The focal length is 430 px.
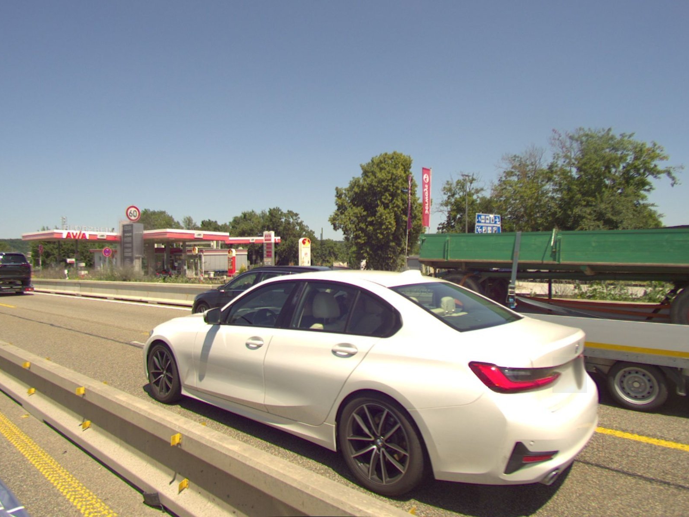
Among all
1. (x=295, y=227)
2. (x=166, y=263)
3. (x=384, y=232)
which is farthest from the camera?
(x=295, y=227)

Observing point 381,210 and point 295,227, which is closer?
point 381,210

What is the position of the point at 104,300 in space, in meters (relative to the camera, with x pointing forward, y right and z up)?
(19.64, -11.30, -1.89)

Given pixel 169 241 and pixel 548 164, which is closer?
pixel 548 164

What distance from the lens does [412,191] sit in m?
36.2

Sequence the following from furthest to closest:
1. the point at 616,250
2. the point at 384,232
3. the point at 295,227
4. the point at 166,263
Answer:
the point at 295,227
the point at 166,263
the point at 384,232
the point at 616,250

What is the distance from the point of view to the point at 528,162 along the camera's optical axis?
47.8 metres

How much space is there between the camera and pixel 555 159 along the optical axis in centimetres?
4089

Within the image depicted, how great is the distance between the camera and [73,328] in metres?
10.3

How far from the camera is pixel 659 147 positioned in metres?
44.4

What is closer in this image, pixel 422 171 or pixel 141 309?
pixel 141 309

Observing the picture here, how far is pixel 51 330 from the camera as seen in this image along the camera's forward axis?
9865mm

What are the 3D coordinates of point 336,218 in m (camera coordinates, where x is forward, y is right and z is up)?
(36.46, -0.69, 3.34)

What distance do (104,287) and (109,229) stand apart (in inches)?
1284

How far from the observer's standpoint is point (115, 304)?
1697 cm

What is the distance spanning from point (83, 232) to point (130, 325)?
42.7 metres

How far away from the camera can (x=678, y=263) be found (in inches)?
184

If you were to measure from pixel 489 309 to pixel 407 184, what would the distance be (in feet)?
113

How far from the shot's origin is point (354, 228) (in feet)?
117

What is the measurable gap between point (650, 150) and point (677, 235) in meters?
49.3

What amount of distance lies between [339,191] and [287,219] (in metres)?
41.9

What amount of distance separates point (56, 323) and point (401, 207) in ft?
90.7

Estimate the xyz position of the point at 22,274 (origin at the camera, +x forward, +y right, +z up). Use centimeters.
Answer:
(2178, -1699, -81)
